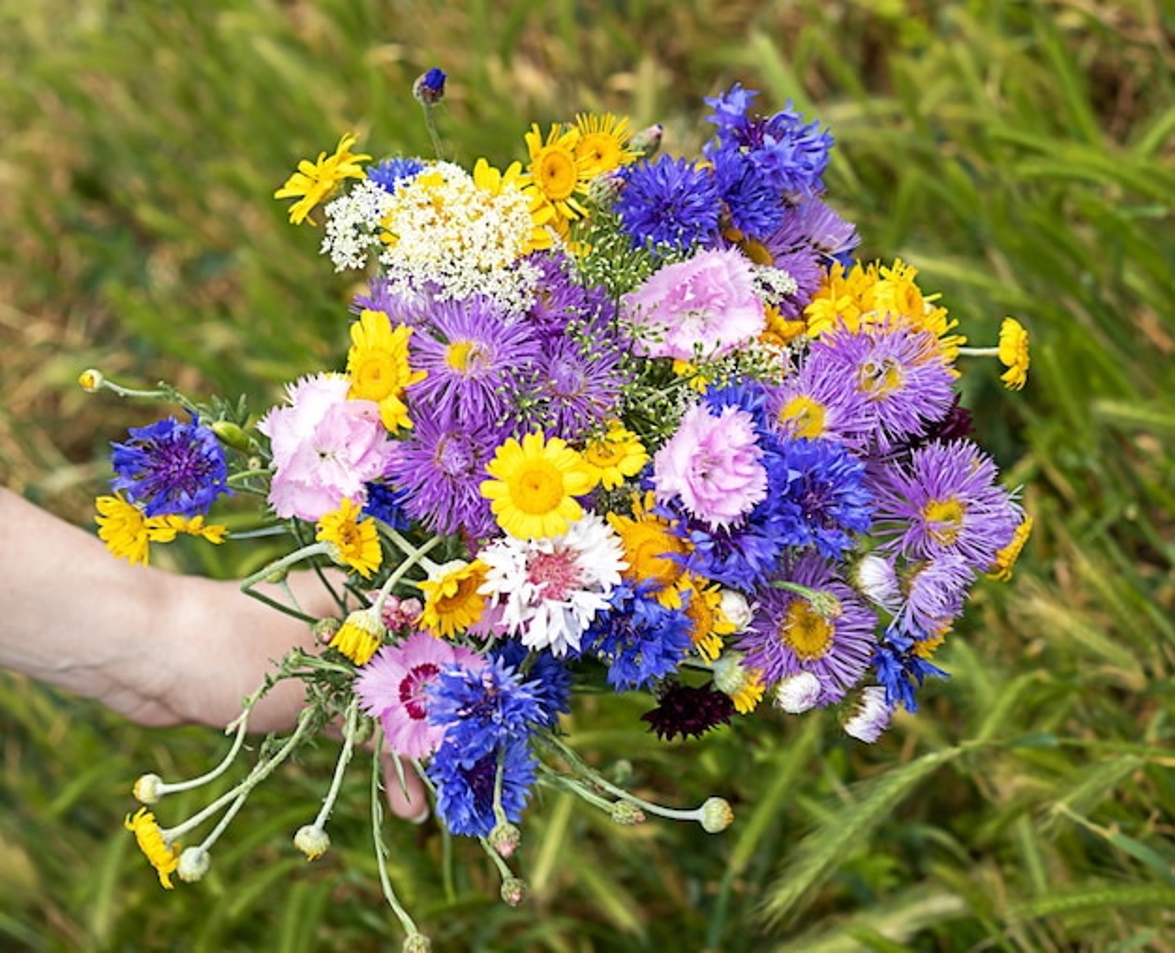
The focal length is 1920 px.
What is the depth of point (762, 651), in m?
0.62
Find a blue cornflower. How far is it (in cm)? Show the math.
Location: (817, 494)
Opposite edges: (781, 439), (849, 548)
Size in the image = √((849 − 781)² + (548 − 439)²) = 128 px
Physical size ≈ 3.9 cm
Distance = focal length × physical size / size in the image = 1920 × 3.9 / 128 = 58.5 cm
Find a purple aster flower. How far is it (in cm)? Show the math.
Location: (809, 633)
Opposite edges: (759, 603), (868, 666)
Size in the image = √((868 − 759)² + (666 − 603)²) = 126 px
Physical size ≈ 4.1 cm
Distance = focal length × physical size / size in the image = 1920 × 4.1 / 126 = 62.5 cm
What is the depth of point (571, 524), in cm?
58.6
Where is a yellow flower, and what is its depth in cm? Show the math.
Location: (381, 366)
Opposite edges: (368, 310), (395, 430)
Size in the image = √((395 − 368)² + (430 − 310)²) = 123 px
Physical size ≈ 3.8 cm
Distance = focal length × physical size / size in the image = 1920 × 3.8 / 123 = 59.3 cm
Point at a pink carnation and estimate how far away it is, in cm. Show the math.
Location: (323, 447)
Opposite edges: (303, 518), (344, 376)
Size in the image = √((344 − 303)² + (518 − 376)²) = 148 px
Physical size ≈ 4.6 cm
Distance = focal length × physical size / size in the image = 1920 × 4.6 / 148 = 59.7 cm
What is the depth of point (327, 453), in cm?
60.0
